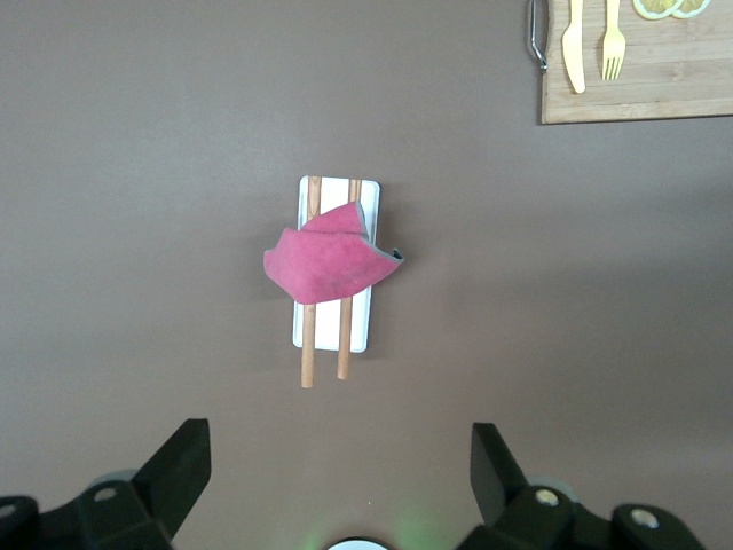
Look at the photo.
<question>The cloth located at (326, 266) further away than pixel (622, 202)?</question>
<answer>no</answer>
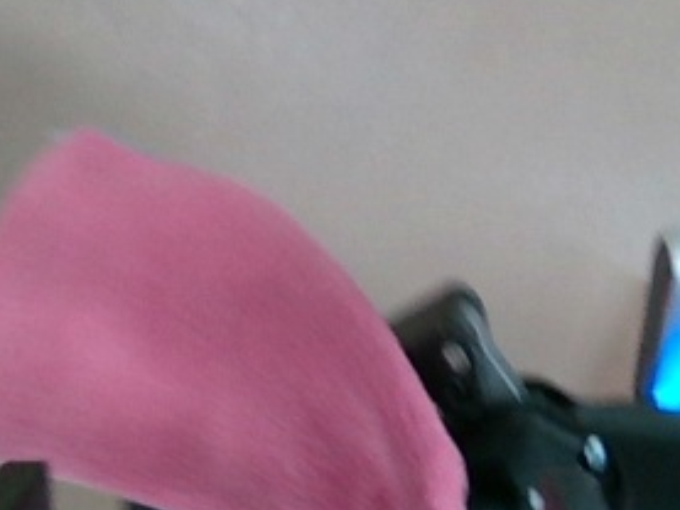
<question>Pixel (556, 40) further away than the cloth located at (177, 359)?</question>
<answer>yes</answer>
